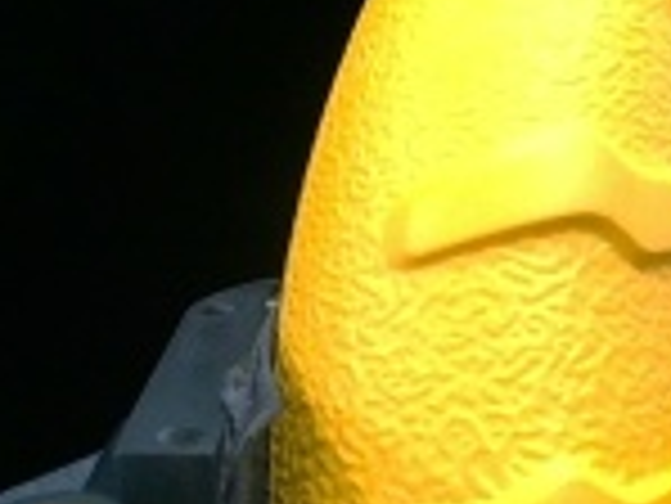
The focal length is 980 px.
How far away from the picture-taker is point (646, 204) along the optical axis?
0.252 ft

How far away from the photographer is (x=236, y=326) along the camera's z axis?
94 mm

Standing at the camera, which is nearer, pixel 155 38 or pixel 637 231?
pixel 637 231

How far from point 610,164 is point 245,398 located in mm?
35

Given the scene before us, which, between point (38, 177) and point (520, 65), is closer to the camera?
point (520, 65)

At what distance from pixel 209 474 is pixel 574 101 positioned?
4.1 cm

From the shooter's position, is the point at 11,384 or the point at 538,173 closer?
the point at 538,173

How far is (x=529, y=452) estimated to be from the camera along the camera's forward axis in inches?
2.88

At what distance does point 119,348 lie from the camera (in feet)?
4.332

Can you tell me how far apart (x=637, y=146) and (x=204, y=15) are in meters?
1.114

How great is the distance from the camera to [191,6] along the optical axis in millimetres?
1138

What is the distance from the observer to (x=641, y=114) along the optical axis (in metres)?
0.079

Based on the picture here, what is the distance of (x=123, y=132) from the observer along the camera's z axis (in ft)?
3.876

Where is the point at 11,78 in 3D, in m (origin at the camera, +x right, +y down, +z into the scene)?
(-0.357, -0.191, 1.118)

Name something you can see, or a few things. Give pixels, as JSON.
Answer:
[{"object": "yellow ring", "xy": [524, 420]}]

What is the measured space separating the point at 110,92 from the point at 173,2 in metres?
0.126

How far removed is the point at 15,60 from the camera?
1.112 m

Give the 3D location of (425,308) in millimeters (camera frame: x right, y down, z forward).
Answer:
(7, 5, 77)
